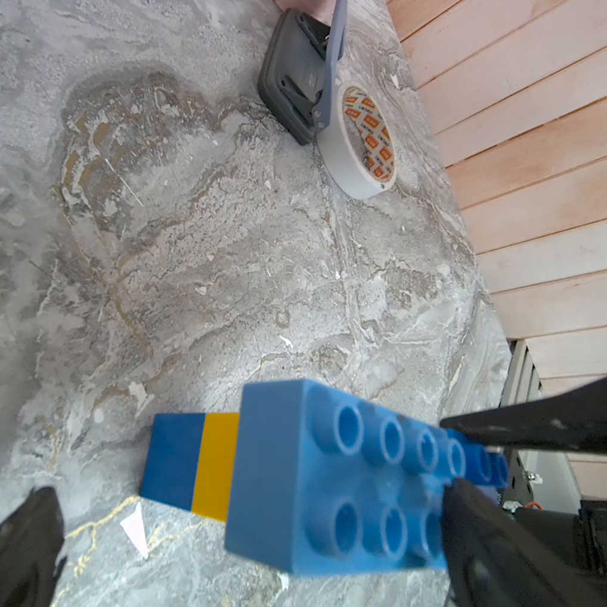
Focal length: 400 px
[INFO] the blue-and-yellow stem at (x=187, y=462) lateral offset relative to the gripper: Left: 0.024 metres
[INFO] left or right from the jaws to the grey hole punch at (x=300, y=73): Right
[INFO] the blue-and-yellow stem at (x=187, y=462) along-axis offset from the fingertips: 0.041 metres
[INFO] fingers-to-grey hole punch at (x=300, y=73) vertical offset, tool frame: Up: 0.076 metres
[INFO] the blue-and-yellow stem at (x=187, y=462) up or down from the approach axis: Down
